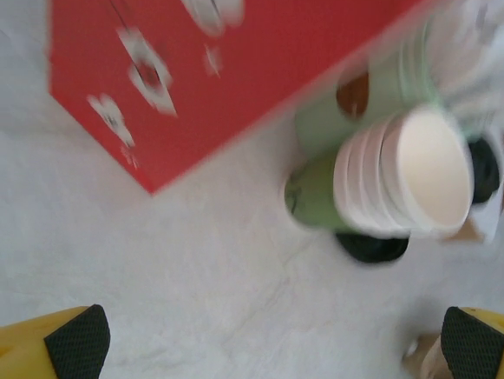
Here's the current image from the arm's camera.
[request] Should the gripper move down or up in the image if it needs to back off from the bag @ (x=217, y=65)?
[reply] Down
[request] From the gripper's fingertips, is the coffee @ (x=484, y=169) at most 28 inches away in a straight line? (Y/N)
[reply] Y
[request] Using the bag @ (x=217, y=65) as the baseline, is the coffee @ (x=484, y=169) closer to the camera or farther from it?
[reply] Farther
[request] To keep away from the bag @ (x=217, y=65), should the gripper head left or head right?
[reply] Right
